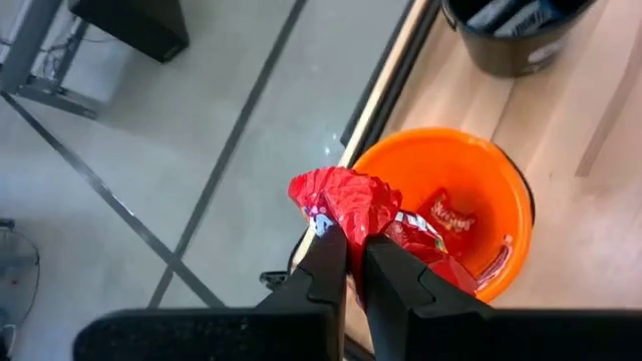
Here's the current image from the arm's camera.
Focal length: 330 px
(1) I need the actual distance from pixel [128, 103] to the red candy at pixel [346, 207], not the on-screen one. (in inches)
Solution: 104.7 inches.
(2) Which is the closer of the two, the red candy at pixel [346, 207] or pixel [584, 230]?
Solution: The red candy at pixel [346, 207].
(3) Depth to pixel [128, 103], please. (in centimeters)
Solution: 229.3 centimeters.
